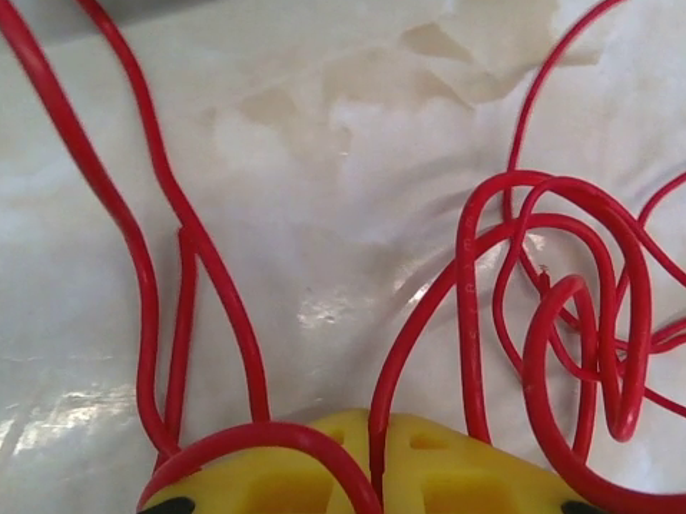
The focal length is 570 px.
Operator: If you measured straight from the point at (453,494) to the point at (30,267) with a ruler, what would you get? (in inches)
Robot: Roughly 2.9 in
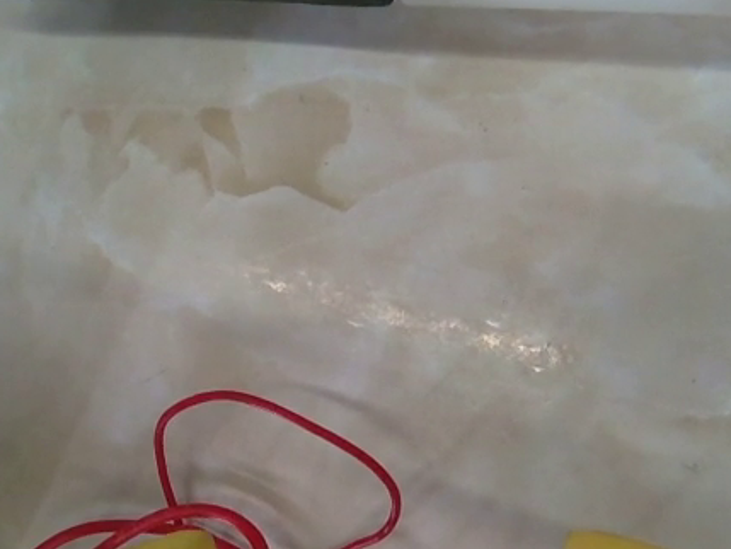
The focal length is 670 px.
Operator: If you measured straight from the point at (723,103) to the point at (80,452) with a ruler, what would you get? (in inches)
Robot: Roughly 6.5 in
